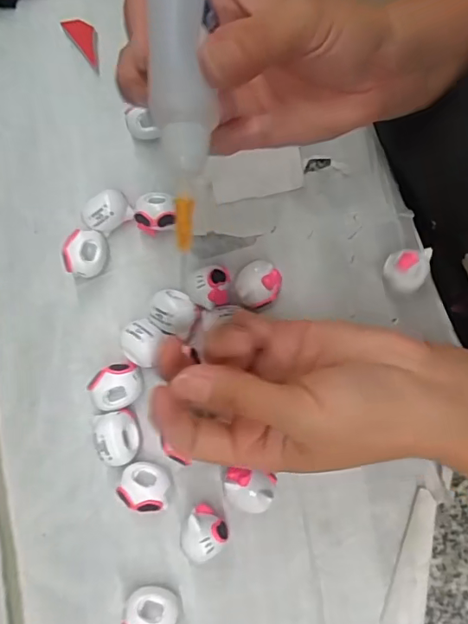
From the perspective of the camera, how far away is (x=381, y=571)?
0.811 ft

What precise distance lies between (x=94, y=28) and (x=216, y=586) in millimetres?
320

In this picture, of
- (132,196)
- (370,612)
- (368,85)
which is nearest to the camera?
(368,85)

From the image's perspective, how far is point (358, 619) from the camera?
24.4 cm

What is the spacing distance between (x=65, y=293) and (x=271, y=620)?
194 mm

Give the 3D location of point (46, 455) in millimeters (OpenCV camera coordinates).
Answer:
(-94, 71, 267)

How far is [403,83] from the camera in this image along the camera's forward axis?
209mm

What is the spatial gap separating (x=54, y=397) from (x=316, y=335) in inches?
5.56

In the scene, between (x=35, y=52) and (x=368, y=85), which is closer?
(x=368, y=85)

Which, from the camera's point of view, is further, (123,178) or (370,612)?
(123,178)

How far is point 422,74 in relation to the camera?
0.217 metres

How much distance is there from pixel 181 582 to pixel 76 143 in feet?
0.802

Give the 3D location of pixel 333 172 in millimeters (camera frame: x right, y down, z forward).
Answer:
(58, -82, 275)

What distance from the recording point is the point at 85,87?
29.8cm

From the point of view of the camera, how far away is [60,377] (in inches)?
10.62

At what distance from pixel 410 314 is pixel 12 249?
8.74 inches

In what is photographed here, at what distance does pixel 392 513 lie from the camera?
0.826 feet

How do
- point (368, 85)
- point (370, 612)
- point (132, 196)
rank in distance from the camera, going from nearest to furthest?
point (368, 85), point (370, 612), point (132, 196)

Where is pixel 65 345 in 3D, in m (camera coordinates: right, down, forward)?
(-0.089, 0.016, 0.274)

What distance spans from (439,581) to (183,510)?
0.423 ft

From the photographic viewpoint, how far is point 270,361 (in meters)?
0.223

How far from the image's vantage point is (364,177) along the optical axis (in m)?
0.275

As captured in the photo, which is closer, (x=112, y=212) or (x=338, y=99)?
(x=338, y=99)
